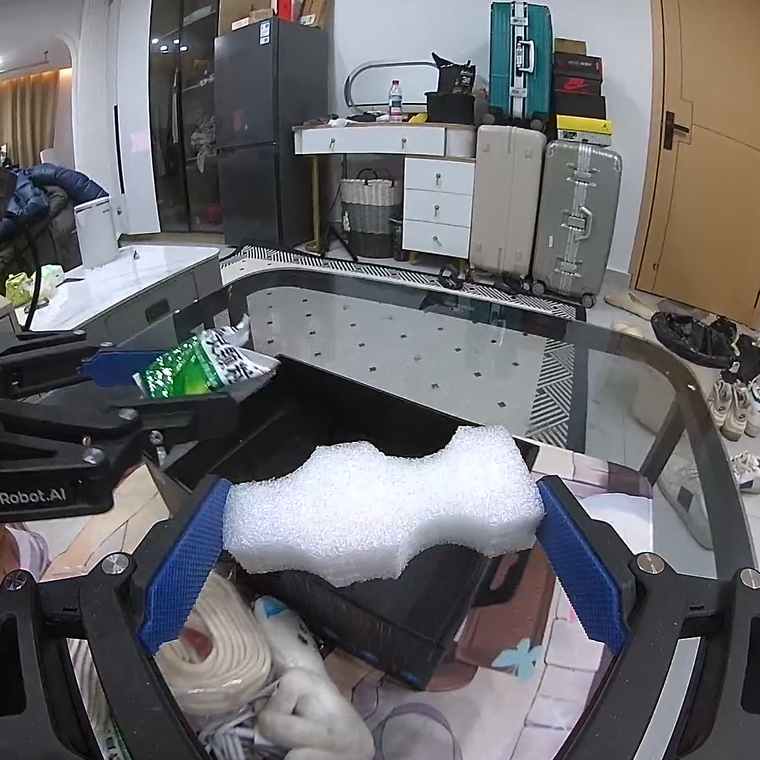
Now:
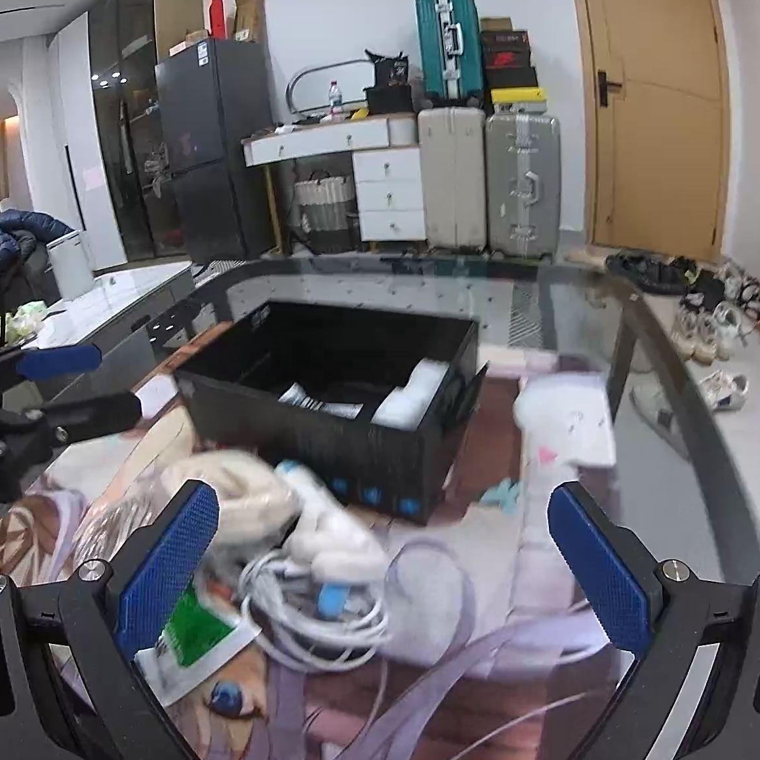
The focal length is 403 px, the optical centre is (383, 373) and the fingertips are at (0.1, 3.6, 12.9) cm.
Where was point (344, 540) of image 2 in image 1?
[325, 729]
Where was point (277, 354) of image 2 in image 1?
[286, 415]
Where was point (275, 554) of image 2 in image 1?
[244, 717]
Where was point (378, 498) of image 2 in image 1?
[374, 659]
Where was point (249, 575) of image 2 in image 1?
[213, 732]
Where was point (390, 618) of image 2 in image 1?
out of view
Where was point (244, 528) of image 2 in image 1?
[208, 704]
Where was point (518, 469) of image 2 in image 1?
[543, 628]
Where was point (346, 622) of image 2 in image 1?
out of view
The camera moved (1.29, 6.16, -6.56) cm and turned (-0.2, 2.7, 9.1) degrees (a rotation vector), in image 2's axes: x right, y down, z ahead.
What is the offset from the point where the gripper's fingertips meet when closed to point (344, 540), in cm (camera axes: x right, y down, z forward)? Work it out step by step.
In image 1: (325, 729)
Lens distortion: too large to triangulate
Depth ≈ 16.7 cm
Right of the camera ≈ -1.7 cm
Down from the camera ≈ 7.4 cm
From the fingertips = (right, down, depth) - fingertips = (-1.7, 7.4, 16.7) - (0.1, 3.6, 12.9) = (-1.8, 3.8, 3.8) cm
Between the fingers? no
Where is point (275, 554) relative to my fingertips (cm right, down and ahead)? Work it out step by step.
In image 1: (244, 717)
Lens distortion: too large to triangulate
Depth ≈ 17.5 cm
Right of the camera ≈ -5.3 cm
Down from the camera ≈ 8.7 cm
From the fingertips = (right, down, depth) - fingertips = (-5.3, 8.7, 17.5) - (0.1, 3.6, 12.9) = (-5.4, 5.1, 4.6) cm
Between the fingers? no
